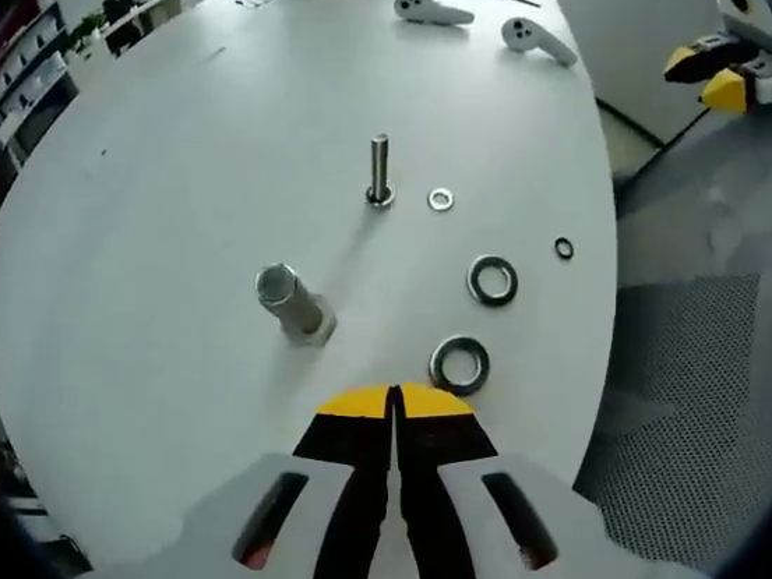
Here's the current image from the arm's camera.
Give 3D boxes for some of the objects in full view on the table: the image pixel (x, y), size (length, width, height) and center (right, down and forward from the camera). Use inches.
1. thin silver bolt: [379, 144], [0.4, 0.3, 2.4], [-0.2, -2.7, 6.9] in
2. large silver bolt: [380, 194], [0.7, 0.5, 2.4], [-0.1, -2.8, 6.9] in

